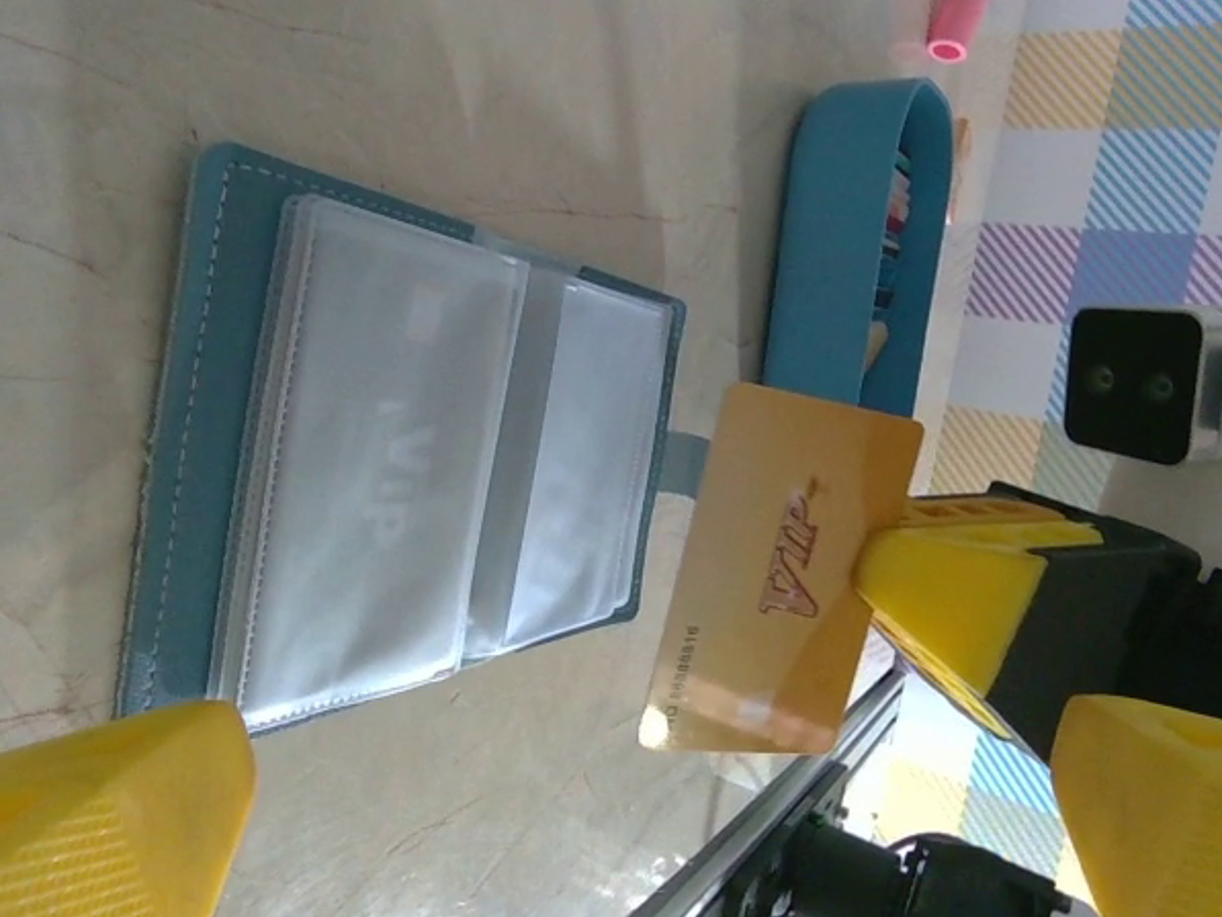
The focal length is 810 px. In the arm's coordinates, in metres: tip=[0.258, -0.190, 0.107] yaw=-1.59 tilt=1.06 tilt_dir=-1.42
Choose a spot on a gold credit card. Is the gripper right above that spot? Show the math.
Gold credit card: at (789, 570)
Spot straight below the gripper: (214, 579)
Error right in the image ~ 0.093 m
Error up in the image ~ -0.023 m
Image right, in the arm's axes = (cos(yaw), sin(yaw)) = (cos(-1.59), sin(-1.59)) = (-0.019, -1.000)
Image up, in the arm's axes = (-sin(yaw), cos(yaw)) = (1.000, -0.019)
Move = error right * image right + error up * image up = 0.093 * (-0.019, -1.000) + (-0.023) * (1.000, -0.019) = (-0.025, -0.093) m
Goal = tip + move = (0.258, -0.190) + (-0.025, -0.093) = (0.233, -0.283) m
Distance to move = sqrt((-0.025)**2 + (-0.093)**2) = 0.096 m
Lined up (within 0.02 m)? 0.096 >= 0.02, so no
